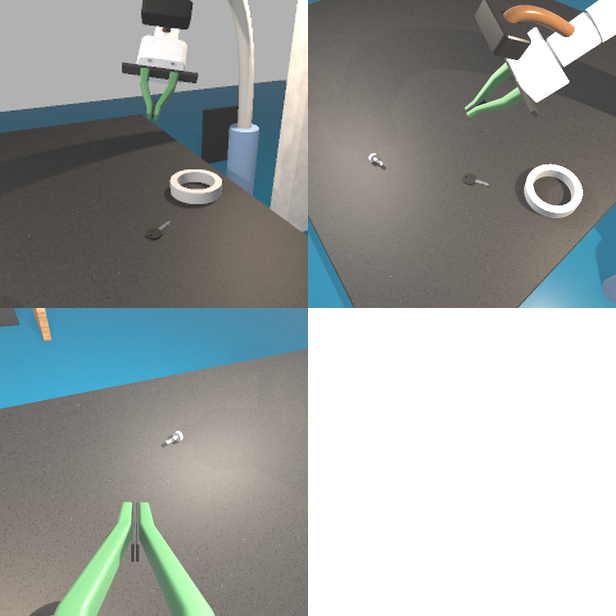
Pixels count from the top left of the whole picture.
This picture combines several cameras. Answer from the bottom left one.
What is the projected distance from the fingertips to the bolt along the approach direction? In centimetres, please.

26.8 centimetres

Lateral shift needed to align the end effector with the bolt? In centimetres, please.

right: 7.6 centimetres

